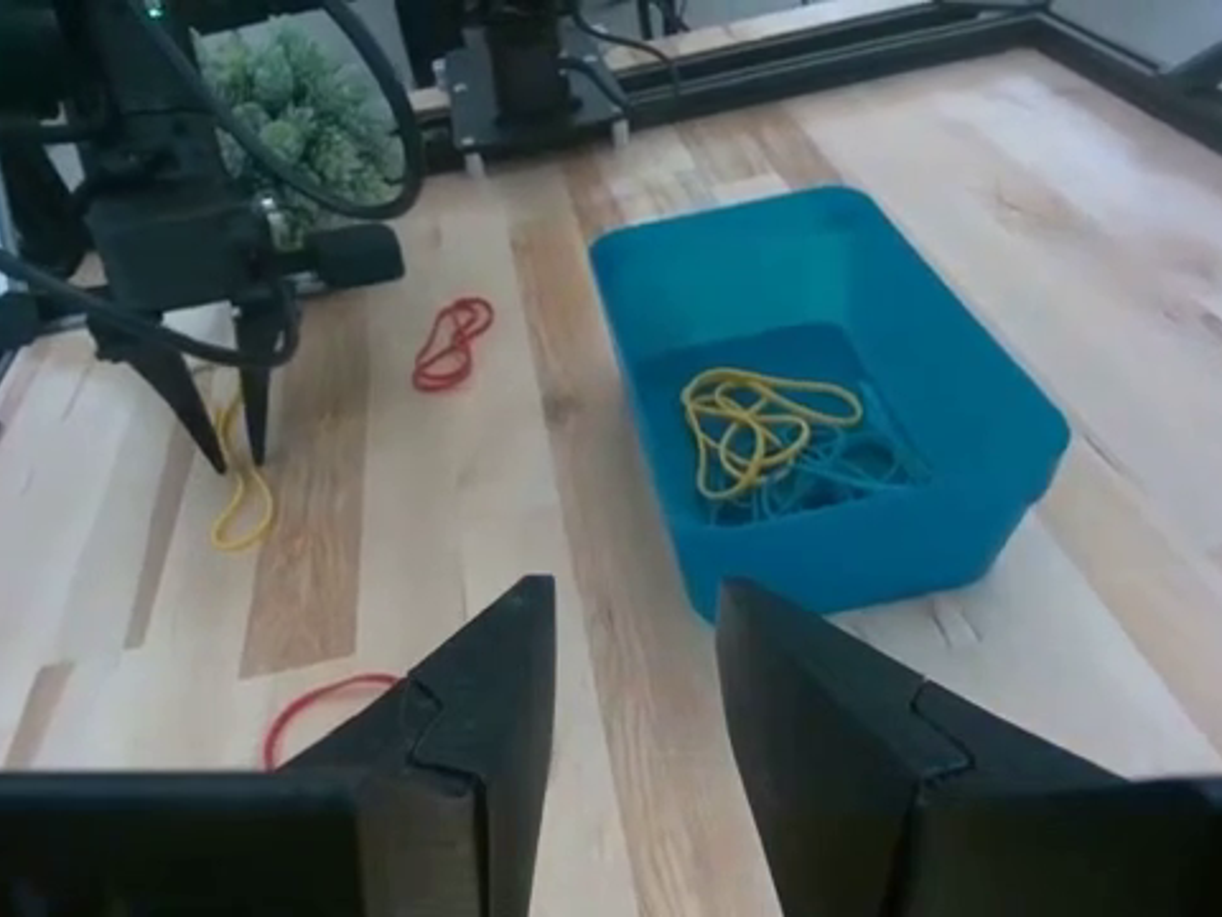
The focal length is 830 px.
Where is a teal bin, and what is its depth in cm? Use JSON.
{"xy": [780, 284], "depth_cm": 39.7}
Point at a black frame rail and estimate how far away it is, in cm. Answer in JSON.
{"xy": [899, 47], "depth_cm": 60.1}
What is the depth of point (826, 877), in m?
0.074
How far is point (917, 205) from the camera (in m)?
0.475
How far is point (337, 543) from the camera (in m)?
0.358
